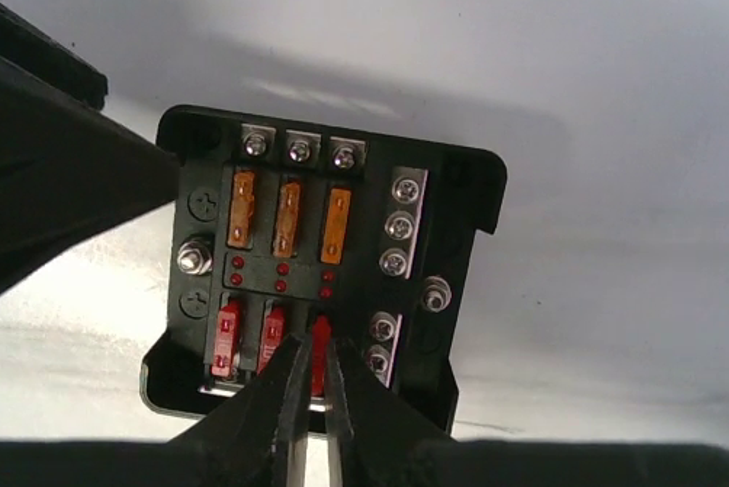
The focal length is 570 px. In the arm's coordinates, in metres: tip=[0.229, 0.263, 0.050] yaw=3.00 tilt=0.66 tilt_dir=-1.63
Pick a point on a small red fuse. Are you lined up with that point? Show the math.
Small red fuse: at (321, 326)
Where the gripper would land if lowered vertically: (306, 347)
Gap right in the image ≈ 0.003 m
Gap up in the image ≈ 0.005 m
Image right, in the arm's axes = (cos(yaw), sin(yaw)) = (cos(3.00), sin(3.00)) = (-0.990, 0.141)
Image up, in the arm's axes = (-sin(yaw), cos(yaw)) = (-0.141, -0.990)
Move = gap right × image right + gap up × image up = 0.003 × (-0.990, 0.141) + 0.005 × (-0.141, -0.990) = (-0.004, -0.005) m
Goal = tip + move = (0.229, 0.263) + (-0.004, -0.005) = (0.225, 0.258) m
Distance to move = √((-0.004)² + (-0.005)²) = 0.006 m
Lined up (within 0.02 m)? 0.006 < 0.02, so yes
